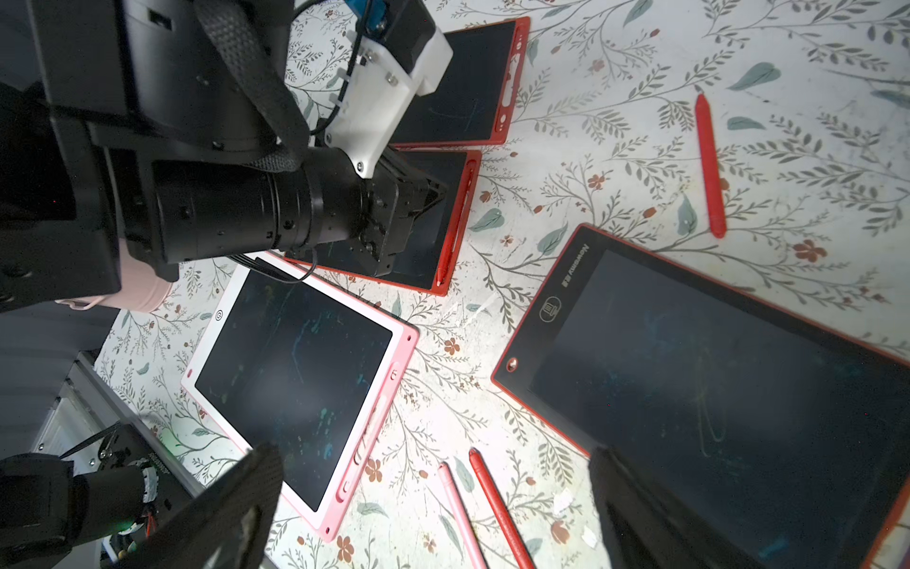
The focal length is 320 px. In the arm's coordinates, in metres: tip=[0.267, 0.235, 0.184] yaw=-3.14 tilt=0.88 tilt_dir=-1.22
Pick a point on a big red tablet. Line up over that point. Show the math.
Big red tablet: pixel (689, 395)
Where the gripper would land: (526, 426)
Error right in the picture ≈ 0.107 m
Error up in the picture ≈ 0.022 m
Picture right, in the arm's axes = (cos(yaw), sin(yaw)) = (cos(-3.14), sin(-3.14)) = (-1.000, -0.002)
Picture up, in the arm's axes = (-sin(yaw), cos(yaw)) = (0.002, -1.000)
Move = error right × picture right + error up × picture up = 0.107 × (-1.000, -0.002) + 0.022 × (0.002, -1.000) = (-0.107, -0.022) m
New position = tip + move = (0.267, 0.235) + (-0.107, -0.022) = (0.160, 0.213) m
Length of the move = √((-0.107)² + (-0.022)²) = 0.109 m
Lined up before moving (within 0.02 m)? 0.109 ≥ 0.02, so no
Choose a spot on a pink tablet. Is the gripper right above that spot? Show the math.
Pink tablet: pixel (295, 364)
Where the gripper would land: (526, 426)
Error right in the picture ≈ -0.234 m
Error up in the picture ≈ 0.049 m
Picture right, in the arm's axes = (cos(yaw), sin(yaw)) = (cos(-3.14), sin(-3.14)) = (-1.000, -0.002)
Picture up, in the arm's axes = (-sin(yaw), cos(yaw)) = (0.002, -1.000)
Move = error right × picture right + error up × picture up = -0.234 × (-1.000, -0.002) + 0.049 × (0.002, -1.000) = (0.234, -0.049) m
New position = tip + move = (0.267, 0.235) + (0.234, -0.049) = (0.501, 0.186) m
Length of the move = √(0.234² + (-0.049)²) = 0.239 m
Lined up (within 0.02 m)? 0.239 ≥ 0.02, so no
